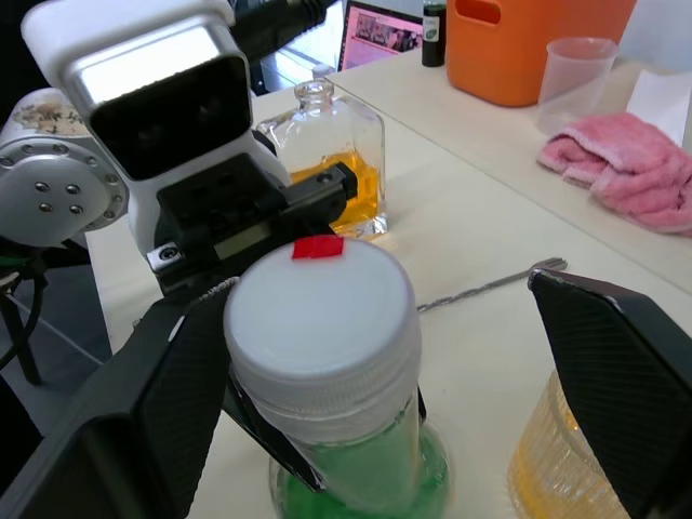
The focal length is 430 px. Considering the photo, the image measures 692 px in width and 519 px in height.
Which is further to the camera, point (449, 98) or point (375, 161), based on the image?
point (449, 98)

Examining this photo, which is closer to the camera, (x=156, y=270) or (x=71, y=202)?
(x=156, y=270)

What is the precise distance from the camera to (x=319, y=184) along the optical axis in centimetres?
15.1

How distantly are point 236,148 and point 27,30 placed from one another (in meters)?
0.060

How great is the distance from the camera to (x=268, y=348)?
0.076 metres

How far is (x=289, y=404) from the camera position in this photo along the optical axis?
7.6 centimetres

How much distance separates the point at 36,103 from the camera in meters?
0.193

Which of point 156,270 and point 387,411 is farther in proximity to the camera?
point 156,270

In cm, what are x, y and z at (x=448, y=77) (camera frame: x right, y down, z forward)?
(14.9, -25.9, 61.8)

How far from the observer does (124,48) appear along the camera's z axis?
0.305ft

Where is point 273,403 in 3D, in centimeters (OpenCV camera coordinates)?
(-1.4, 2.8, 7.9)

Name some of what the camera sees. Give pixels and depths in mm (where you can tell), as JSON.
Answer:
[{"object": "long spoon", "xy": [491, 282], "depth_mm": 339}, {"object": "square bottle", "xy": [328, 162]}]

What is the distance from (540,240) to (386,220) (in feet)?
0.445

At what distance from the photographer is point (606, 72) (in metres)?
0.457

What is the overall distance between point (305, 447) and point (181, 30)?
97 mm

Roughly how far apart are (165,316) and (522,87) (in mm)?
565

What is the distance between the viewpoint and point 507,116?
21.28 inches

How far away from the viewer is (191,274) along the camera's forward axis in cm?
13.8
